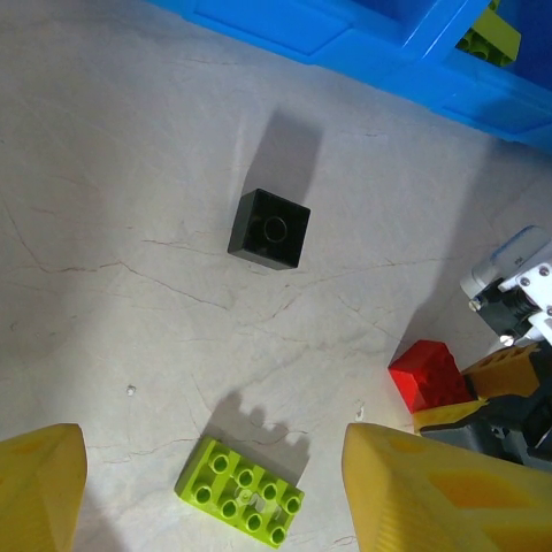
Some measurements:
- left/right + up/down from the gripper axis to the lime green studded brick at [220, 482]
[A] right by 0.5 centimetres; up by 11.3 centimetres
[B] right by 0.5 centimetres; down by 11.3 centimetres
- [B]
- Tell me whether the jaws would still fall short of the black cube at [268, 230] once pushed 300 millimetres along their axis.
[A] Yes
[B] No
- [B]
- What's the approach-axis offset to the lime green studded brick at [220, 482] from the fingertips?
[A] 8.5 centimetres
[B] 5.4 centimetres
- [A]
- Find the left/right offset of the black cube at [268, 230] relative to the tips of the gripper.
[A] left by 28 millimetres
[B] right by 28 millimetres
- [B]
